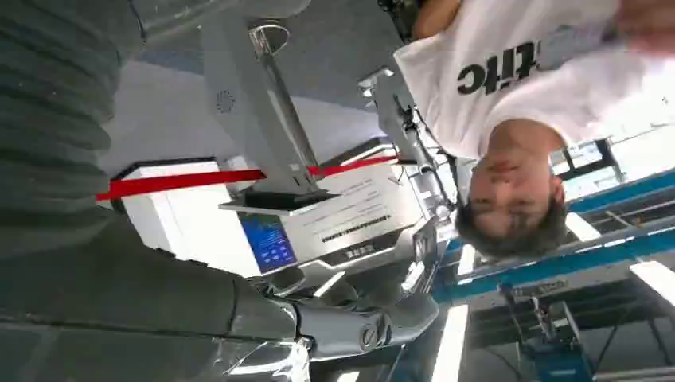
Q1. how far the spot at <298, 207> from the spot at <292, 200>
(Unit: feet) Digits only.
A1. 0.2

Q2. What distance is the spot at <298, 207> from the camera at in feet? Digits only.
A2. 3.9

Q3. Estimate how far from the lens the spot at <292, 200> is. (Unit: feet) Digits only.
A3. 4.1

